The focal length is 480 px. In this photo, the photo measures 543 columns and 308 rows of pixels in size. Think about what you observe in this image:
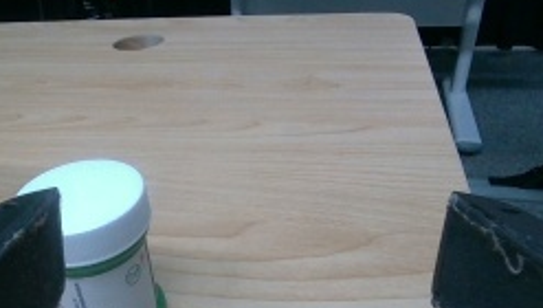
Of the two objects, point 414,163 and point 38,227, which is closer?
point 38,227

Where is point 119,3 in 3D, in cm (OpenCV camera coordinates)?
(-66.6, -65.8, 207.2)

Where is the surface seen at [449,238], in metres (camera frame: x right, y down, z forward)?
(0.033, 0.016, 0.093)

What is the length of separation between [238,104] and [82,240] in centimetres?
21.2

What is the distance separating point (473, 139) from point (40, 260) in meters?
1.60

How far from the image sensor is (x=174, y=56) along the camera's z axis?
0.42m

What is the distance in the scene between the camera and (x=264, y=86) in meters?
0.35

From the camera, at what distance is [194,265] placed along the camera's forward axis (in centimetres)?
19.0

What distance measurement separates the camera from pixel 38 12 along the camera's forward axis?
6.529 feet

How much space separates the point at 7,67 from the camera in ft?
1.33

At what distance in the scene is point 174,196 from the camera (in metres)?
0.23

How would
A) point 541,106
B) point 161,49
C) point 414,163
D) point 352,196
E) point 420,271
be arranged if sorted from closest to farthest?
1. point 420,271
2. point 352,196
3. point 414,163
4. point 161,49
5. point 541,106

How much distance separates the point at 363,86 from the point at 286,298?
205mm

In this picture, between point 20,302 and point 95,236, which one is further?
point 95,236

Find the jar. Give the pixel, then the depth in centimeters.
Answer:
(104, 251), 12.9 centimeters

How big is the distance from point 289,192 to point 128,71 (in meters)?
0.21

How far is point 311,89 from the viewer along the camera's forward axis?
34.6 centimetres

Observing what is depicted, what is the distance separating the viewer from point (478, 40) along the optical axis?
2230 mm
